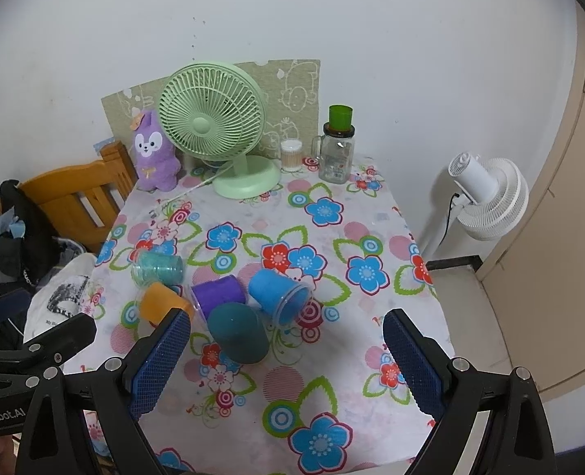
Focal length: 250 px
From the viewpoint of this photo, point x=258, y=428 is 27.0 cm away.
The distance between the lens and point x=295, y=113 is 61.0 cm.
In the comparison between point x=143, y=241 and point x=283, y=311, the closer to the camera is point x=283, y=311.
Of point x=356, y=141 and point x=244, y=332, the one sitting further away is point x=356, y=141.
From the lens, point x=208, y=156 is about 48.3 cm away.
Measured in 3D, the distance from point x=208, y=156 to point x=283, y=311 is 34.3 cm.
